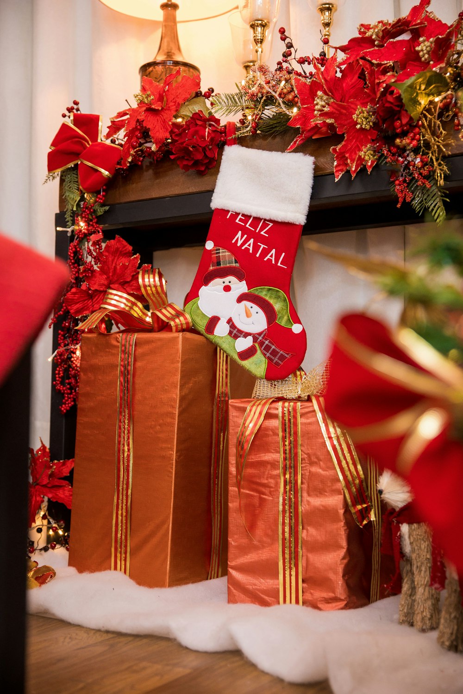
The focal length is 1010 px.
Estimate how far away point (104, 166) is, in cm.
212.1
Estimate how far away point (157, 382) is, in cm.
191.5
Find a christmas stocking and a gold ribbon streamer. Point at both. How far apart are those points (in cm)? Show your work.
Christmas stocking: at (253, 259), depth ≈ 196.7 cm
Gold ribbon streamer: at (123, 457), depth ≈ 194.4 cm
Offset in the image plane ≈ 46.0 cm
Depth offset = 196.7 - 194.4 = 2.3 cm
Straight-line distance = sqrt(offset in the image plane^2 + depth offset^2) = sqrt(46.0^2 + 2.3^2) = 46.1 cm
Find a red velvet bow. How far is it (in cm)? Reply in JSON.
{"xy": [84, 151], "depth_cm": 214.3}
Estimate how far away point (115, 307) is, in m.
1.977
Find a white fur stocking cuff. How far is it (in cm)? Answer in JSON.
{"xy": [264, 184], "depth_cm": 197.5}
